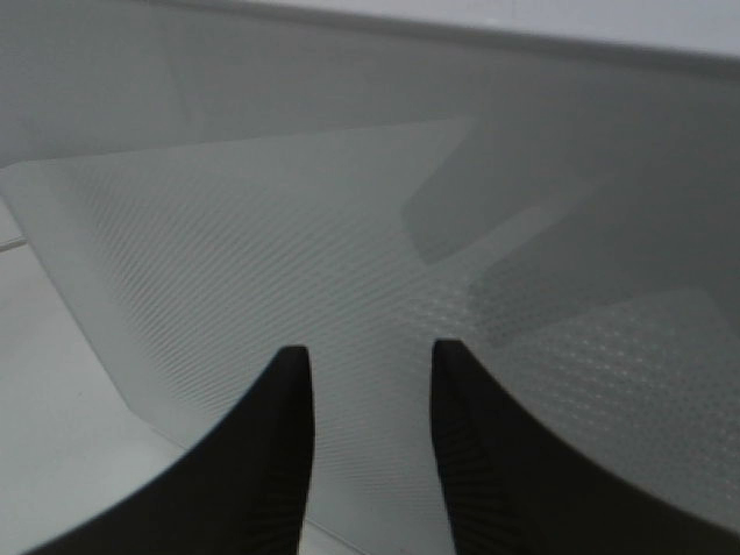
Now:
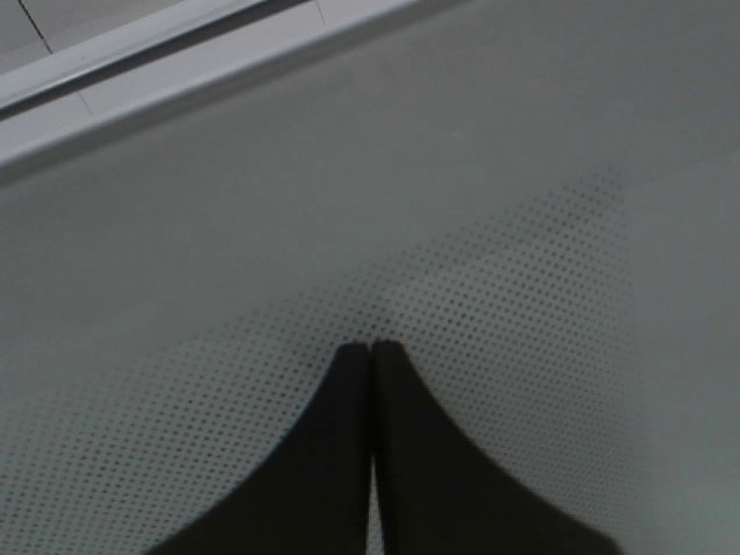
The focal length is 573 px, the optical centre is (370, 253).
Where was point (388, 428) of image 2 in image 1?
on the gripper
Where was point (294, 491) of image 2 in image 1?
on the gripper
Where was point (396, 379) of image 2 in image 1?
on the gripper
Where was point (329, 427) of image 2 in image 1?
on the gripper
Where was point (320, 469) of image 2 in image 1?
on the gripper
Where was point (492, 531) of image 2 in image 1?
on the gripper
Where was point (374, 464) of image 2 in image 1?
on the gripper
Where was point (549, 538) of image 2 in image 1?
on the gripper
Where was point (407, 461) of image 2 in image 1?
on the gripper
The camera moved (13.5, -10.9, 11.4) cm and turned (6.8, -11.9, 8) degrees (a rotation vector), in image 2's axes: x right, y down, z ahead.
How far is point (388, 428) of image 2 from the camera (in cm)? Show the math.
Same point in image 1: it moves with the camera, so can't triangulate
Depth: about 8.6 cm
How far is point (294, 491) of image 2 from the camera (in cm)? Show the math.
Same point in image 1: it moves with the camera, so can't triangulate
Depth: about 7.0 cm
